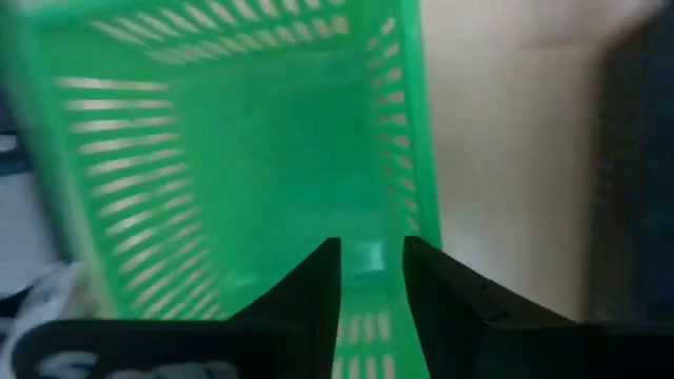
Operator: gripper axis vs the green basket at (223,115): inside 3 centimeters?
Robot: No
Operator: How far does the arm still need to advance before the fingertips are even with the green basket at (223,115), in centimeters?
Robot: I'd say 6.3 centimeters.
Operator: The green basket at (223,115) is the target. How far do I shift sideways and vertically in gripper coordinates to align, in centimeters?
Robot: Go 6.4 centimeters to the left and 3.3 centimeters up.
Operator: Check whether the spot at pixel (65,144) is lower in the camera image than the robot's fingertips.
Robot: No.
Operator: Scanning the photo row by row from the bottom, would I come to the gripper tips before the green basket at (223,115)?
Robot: Yes.
